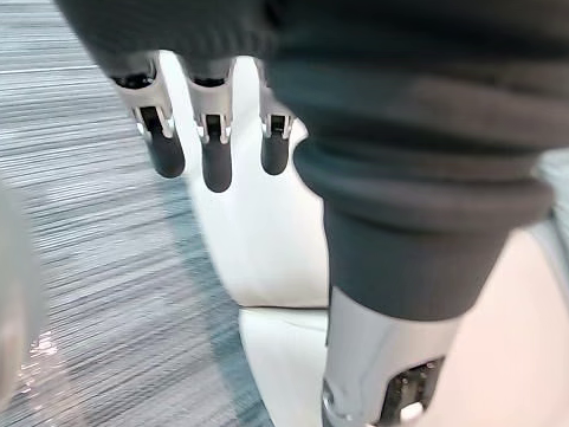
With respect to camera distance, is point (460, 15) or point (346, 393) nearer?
point (460, 15)

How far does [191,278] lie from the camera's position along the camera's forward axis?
2.151 ft

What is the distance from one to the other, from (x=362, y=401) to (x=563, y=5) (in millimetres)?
69

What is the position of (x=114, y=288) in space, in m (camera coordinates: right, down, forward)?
(-0.289, 0.126, 0.588)

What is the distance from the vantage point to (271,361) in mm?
533

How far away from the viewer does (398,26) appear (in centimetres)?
4.6

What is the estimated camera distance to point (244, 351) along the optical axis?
0.669m

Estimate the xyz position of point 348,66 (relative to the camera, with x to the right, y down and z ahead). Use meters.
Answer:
(0.008, -0.020, 0.050)

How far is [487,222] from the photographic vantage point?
2.01 inches

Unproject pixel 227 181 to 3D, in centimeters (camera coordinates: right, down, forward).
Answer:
(-3.0, -1.6, 18.5)

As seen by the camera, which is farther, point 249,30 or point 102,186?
point 102,186

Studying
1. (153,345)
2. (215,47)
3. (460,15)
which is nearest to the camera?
(460,15)

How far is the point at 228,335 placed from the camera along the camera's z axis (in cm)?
66.2

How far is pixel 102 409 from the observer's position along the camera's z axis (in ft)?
1.742

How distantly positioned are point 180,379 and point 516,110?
0.667 metres

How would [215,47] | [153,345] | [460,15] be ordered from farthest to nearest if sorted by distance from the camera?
[153,345] > [215,47] > [460,15]

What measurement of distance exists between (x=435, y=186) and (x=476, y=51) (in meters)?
0.016

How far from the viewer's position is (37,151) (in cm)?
57.8

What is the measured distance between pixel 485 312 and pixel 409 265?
0.354 metres

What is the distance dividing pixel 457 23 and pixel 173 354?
0.661 metres

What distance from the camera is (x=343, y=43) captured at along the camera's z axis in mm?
50

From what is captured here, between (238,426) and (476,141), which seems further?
(238,426)

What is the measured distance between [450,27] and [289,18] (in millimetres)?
21
